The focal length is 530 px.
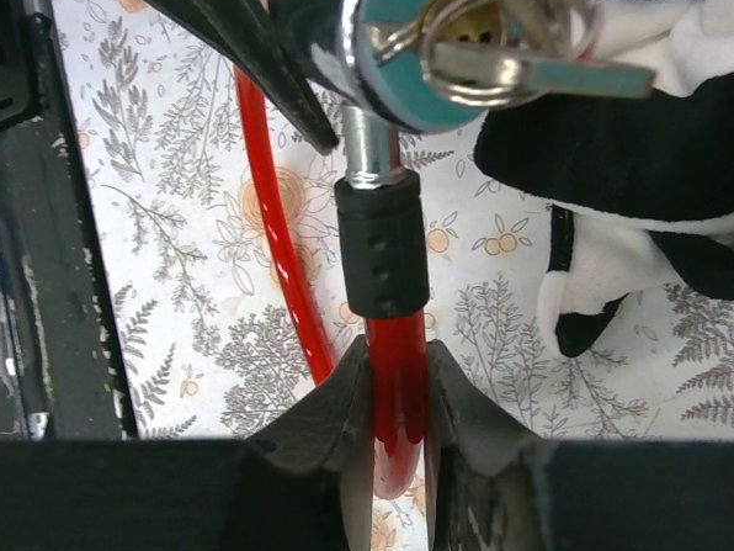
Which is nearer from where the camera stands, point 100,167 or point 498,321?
point 498,321

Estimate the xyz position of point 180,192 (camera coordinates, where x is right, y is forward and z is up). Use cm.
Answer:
(-11.1, 32.7, 4.9)

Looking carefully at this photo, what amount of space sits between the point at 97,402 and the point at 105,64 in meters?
0.212

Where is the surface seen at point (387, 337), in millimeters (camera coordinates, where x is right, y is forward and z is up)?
(4, 107, -12)

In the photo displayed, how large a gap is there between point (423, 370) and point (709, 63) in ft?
0.523

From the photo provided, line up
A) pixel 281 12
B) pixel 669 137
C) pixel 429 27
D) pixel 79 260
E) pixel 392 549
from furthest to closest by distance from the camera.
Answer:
pixel 79 260, pixel 392 549, pixel 669 137, pixel 281 12, pixel 429 27

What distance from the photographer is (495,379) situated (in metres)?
0.267

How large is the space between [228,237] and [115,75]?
0.137 meters

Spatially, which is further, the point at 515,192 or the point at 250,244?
the point at 250,244

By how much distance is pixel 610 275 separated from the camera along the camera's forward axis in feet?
0.711

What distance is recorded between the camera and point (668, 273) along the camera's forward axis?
0.223 metres

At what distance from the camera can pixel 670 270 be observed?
223mm

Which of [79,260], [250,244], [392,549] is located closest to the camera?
[392,549]

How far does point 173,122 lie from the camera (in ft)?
1.100

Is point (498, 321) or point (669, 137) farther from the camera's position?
point (498, 321)

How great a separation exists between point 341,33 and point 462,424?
0.198 ft

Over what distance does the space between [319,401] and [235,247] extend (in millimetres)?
229

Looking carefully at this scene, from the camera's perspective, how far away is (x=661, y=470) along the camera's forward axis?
3.2 cm

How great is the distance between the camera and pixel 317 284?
0.298 metres

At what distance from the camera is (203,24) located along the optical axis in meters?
0.109

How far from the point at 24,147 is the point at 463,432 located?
1.247 ft

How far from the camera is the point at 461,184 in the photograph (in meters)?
0.285

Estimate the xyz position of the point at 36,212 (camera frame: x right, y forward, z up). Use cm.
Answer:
(-20.8, 34.9, 3.9)
